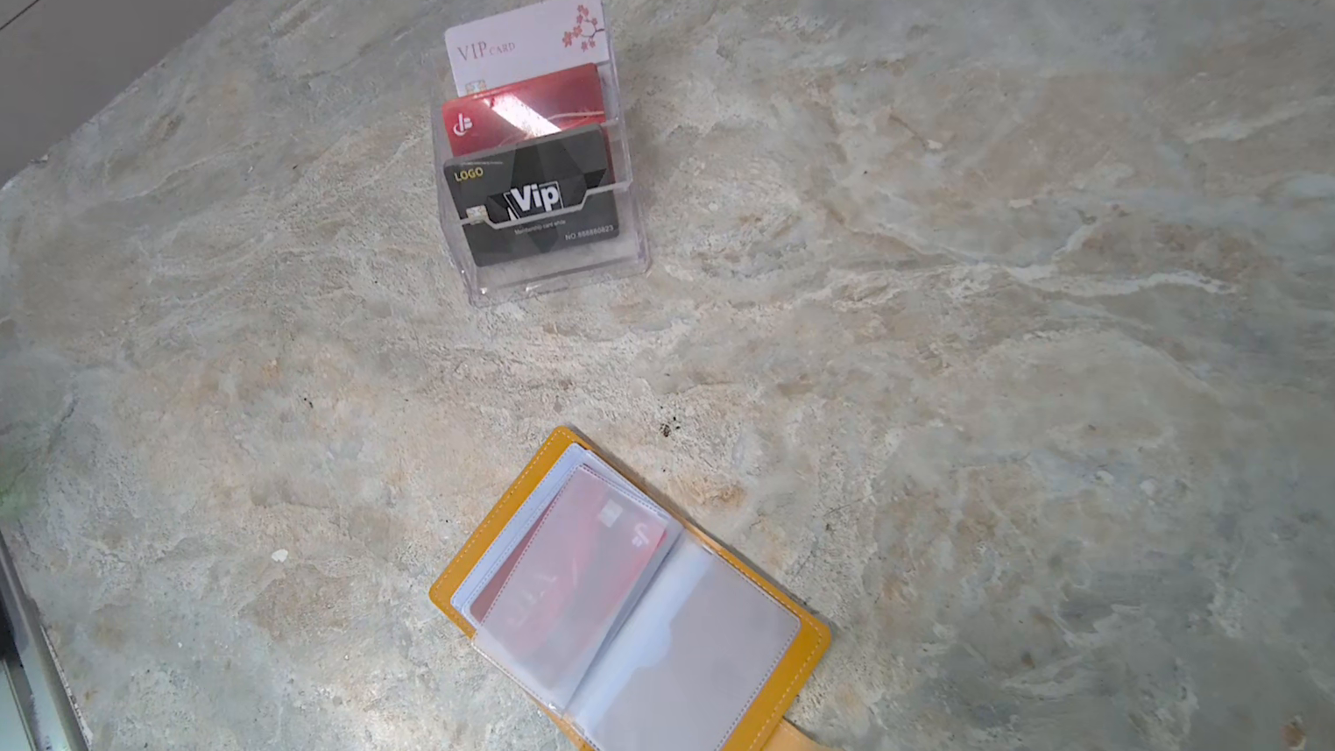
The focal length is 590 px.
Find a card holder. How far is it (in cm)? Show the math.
Pixel: (666, 653)
Endpoints: (481, 526), (763, 746)
Apparent span = sqrt((763 - 481)^2 + (746 - 526)^2) = 358 px
Real span ≈ 15.9 cm
Depth = focal length * real span / apparent span = 590 * 15.9 / 358 = 26.2 cm
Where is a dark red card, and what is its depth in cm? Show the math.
Pixel: (555, 102)
Endpoints: (446, 128), (602, 91)
Apparent span = sqrt((602 - 446)^2 + (128 - 91)^2) = 160 px
Real span ≈ 8.6 cm
Depth = focal length * real span / apparent span = 590 * 8.6 / 160 = 31.7 cm
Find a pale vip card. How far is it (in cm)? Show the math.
Pixel: (549, 36)
Endpoints: (451, 59), (603, 23)
Apparent span = sqrt((603 - 451)^2 + (59 - 23)^2) = 156 px
Real span ≈ 8.5 cm
Depth = focal length * real span / apparent span = 590 * 8.5 / 156 = 32.1 cm
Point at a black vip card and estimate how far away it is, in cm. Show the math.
Pixel: (532, 179)
Endpoints: (459, 216), (610, 178)
Apparent span = sqrt((610 - 459)^2 + (216 - 178)^2) = 156 px
Real span ≈ 8.5 cm
Depth = focal length * real span / apparent span = 590 * 8.5 / 156 = 32.1 cm
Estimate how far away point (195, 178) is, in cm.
42.9
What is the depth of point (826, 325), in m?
0.304
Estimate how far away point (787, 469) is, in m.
0.285
